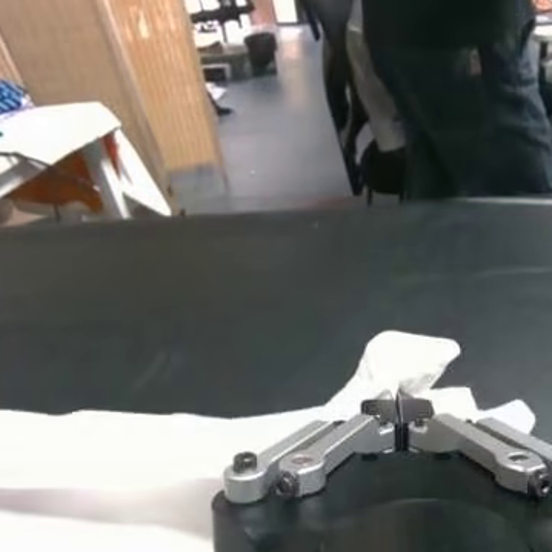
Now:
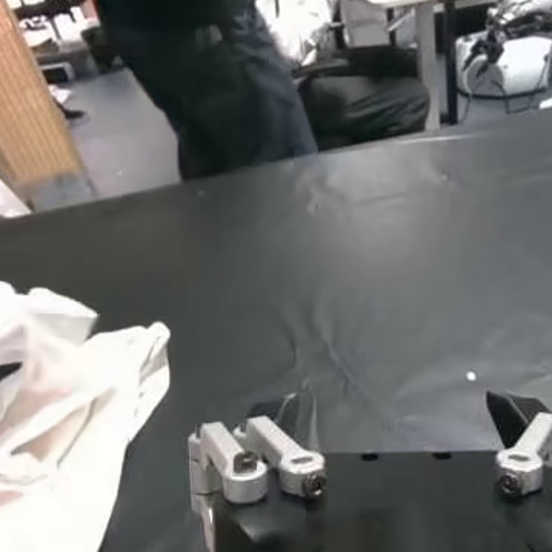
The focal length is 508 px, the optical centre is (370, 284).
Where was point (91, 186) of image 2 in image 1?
[225, 181]
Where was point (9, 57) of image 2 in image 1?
[179, 55]
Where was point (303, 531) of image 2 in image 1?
on the gripper
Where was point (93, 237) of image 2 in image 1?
[201, 256]
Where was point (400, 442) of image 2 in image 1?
out of view
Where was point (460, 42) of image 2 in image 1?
out of view
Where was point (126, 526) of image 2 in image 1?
out of view
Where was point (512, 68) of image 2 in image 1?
out of view
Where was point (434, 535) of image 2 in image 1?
on the gripper
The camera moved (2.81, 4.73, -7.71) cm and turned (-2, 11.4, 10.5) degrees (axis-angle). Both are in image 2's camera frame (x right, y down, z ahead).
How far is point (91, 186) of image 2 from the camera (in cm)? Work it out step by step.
Match in image 1: (225, 181)
Lens distortion: small
Without the rotation = (225, 181) rotated by (2, -11.4, -10.5) degrees = (86, 193)
Disparity in y = 193 - 186 = 7 px, too small to triangulate
Estimated depth: about 261.3 cm
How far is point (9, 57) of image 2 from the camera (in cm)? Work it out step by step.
Match in image 1: (179, 55)
Lens distortion: small
Without the rotation = (179, 55) rotated by (2, -11.4, -10.5) degrees = (1, 60)
Disparity in x = 1 - 9 = -8 px, too small to triangulate
Estimated depth: about 214.1 cm
